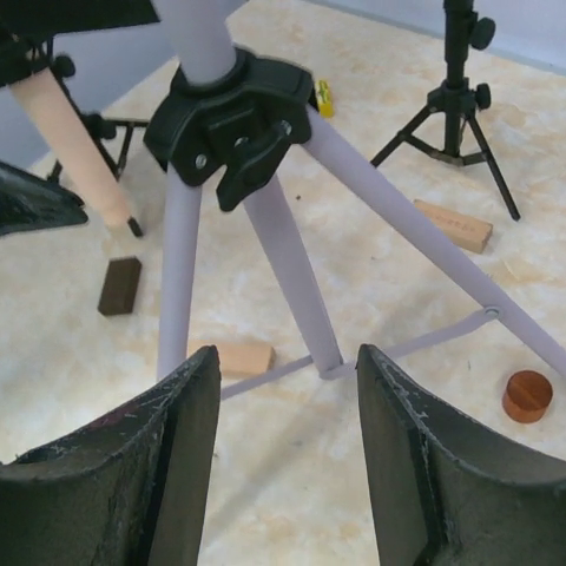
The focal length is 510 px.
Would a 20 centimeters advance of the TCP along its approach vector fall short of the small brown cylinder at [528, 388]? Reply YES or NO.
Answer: NO.
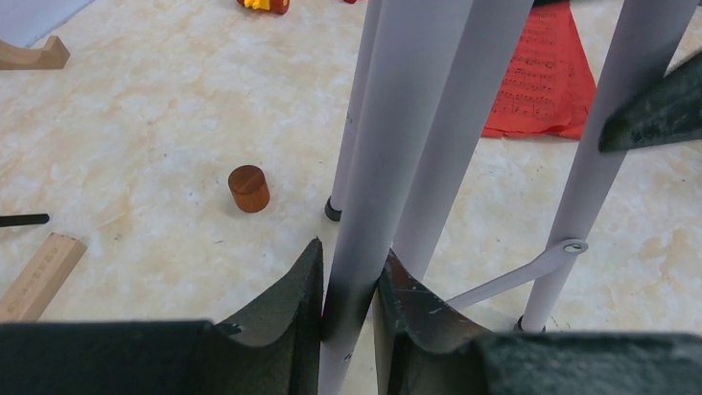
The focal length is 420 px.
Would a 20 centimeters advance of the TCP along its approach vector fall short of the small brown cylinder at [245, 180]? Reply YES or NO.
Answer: NO.
